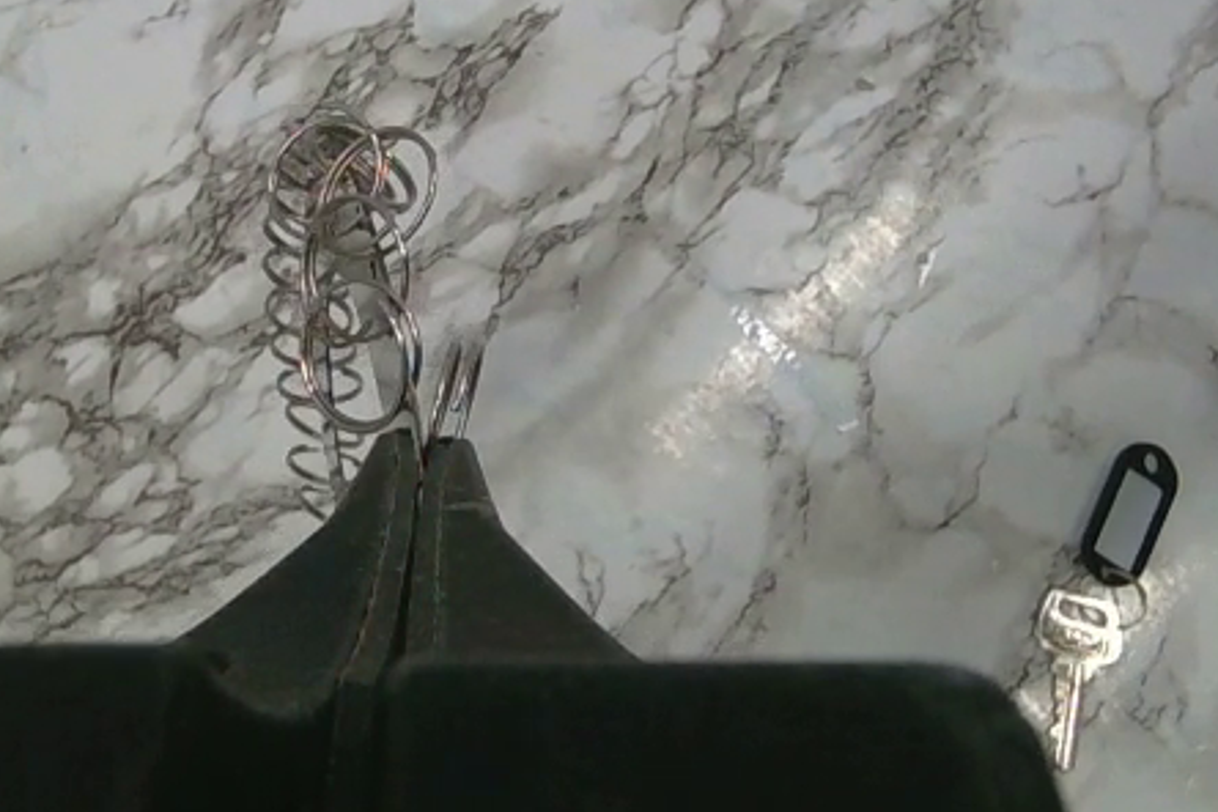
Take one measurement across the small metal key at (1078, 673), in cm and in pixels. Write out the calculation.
True span ≈ 4.3 cm
Edge pixels: (1078, 593), (1078, 739)
Span in pixels = 739 - 593 = 146 px
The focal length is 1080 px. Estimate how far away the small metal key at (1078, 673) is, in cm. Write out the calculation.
Depth = focal length × true span / span in pixels = 1080 × 4.3 / 146 = 31.8 cm
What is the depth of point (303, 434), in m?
0.37
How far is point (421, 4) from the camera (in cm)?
42.3
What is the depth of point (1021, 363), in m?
0.36
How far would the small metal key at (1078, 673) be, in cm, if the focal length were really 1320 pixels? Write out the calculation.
Depth = focal length × true span / span in pixels = 1320 × 4.3 / 146 = 38.9 cm
